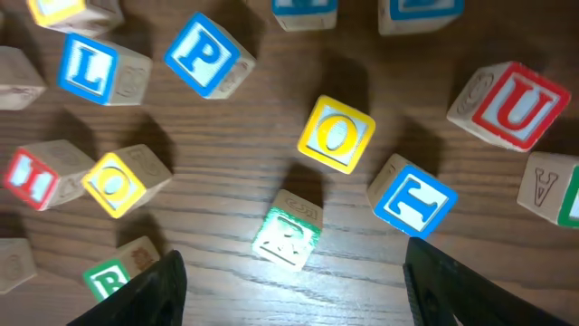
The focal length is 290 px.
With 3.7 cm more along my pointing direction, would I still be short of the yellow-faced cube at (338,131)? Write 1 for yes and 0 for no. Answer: 1
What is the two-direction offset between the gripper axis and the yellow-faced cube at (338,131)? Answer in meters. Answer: 0.025 to the right, then 0.025 up
